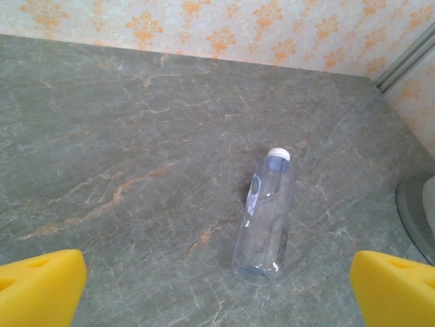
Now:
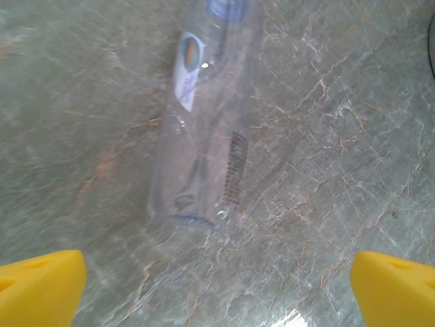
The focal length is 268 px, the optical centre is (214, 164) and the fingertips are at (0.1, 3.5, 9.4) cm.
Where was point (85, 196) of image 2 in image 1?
[193, 251]
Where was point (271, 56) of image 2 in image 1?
[298, 193]
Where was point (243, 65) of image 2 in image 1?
[283, 196]
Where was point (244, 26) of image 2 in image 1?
[285, 175]
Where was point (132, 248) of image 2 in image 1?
[214, 288]
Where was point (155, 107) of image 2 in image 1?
[233, 210]
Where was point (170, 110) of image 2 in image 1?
[241, 213]
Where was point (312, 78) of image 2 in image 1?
[322, 209]
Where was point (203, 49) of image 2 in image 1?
[261, 183]
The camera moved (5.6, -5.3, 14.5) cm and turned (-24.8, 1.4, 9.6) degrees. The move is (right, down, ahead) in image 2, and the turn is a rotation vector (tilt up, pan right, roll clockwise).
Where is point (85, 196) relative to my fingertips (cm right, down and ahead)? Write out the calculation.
In image 1: (193, 251)
Lens distortion: small
Without the rotation = (193, 251) rotated by (24.8, -1.4, -9.6) degrees = (192, 135)
Disparity in x = 192 − 85 = 107 px
Pixels from centre = 192 − 214 = -22 px
Depth = (focal length × move right − pixels from centre × move ahead) ÷ disparity = (268 × 5.6 − (-22) × 14.5) ÷ 107 = (1500.8 − (-319)) ÷ 107 = 1819.8 ÷ 107 = 17.0 cm
Right of the camera = (x − centre x) × depth ÷ focal length = (85 − 214) × 17.0 ÷ 268 = -8.2 cm
Down from the camera = (y − centre y) × depth ÷ focal length = (196 − 164) × 17.0 ÷ 268 = 2.0 cm
Offset = (right, down, depth) − fingertips = (-8.2, 2.0, 17.0) − (0.1, 3.5, 9.4) = (-8.3, -1.5, 7.6) cm
Between the fingers? no
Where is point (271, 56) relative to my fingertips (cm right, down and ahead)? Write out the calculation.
In image 1: (298, 193)
Lens distortion: small
Without the rotation = (298, 193) rotated by (24.8, -1.4, -9.6) degrees = (289, 59)
Disparity in x = 289 − 271 = 18 px
Pixels from centre = 289 − 214 = 75 px
Depth = (focal length × move right − pixels from centre × move ahead) ÷ disparity = (268 × 5.6 − 75 × 14.5) ÷ 18 = (1500.8 − 1087.5) ÷ 18 = 413.3 ÷ 18 = 23.0 cm
Right of the camera = (x − centre x) × depth ÷ focal length = (271 − 214) × 23.0 ÷ 268 = 4.9 cm
Down from the camera = (y − centre y) × depth ÷ focal length = (56 − 164) × 23.0 ÷ 268 = -9.3 cm
Offset = (right, down, depth) − fingertips = (4.9, -9.3, 23.0) − (0.1, 3.5, 9.4) = (4.8, -12.8, 13.6) cm
Between the fingers? no
